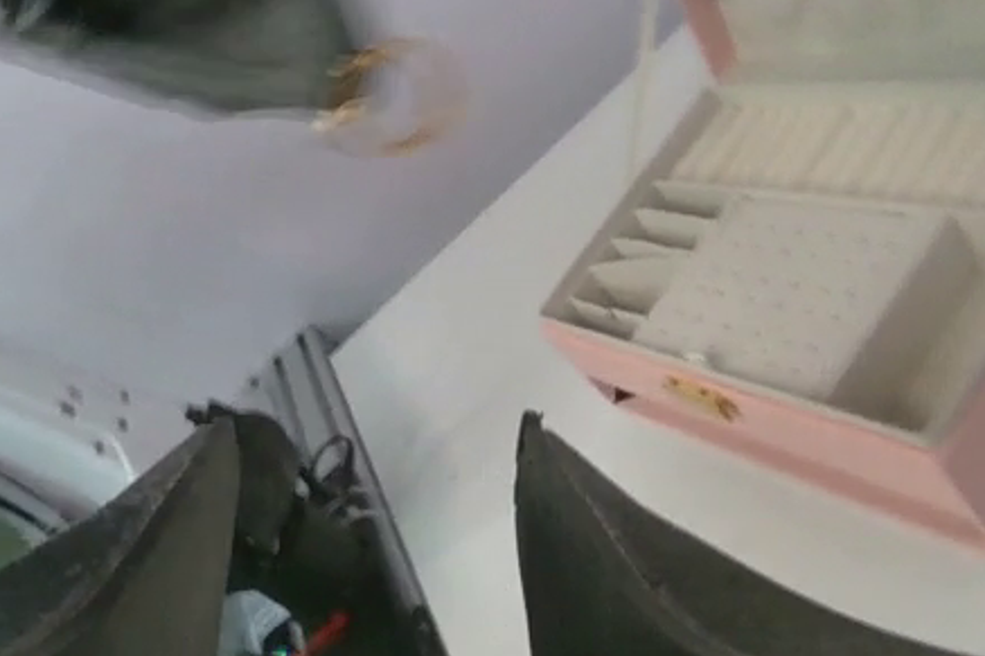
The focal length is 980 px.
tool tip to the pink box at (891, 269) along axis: 18 cm.
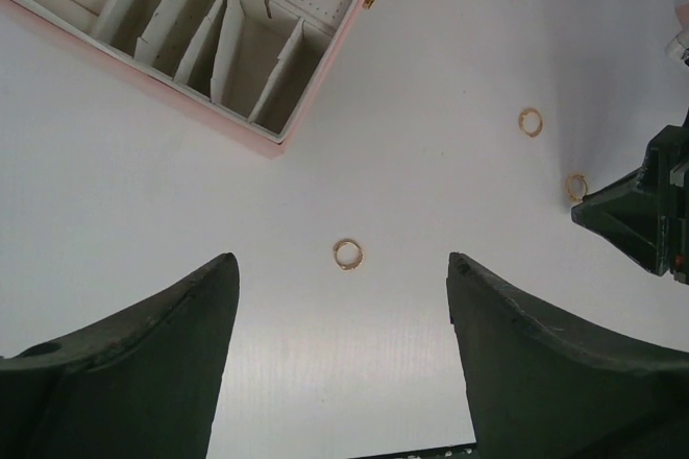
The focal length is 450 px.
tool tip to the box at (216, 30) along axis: 14 cm.
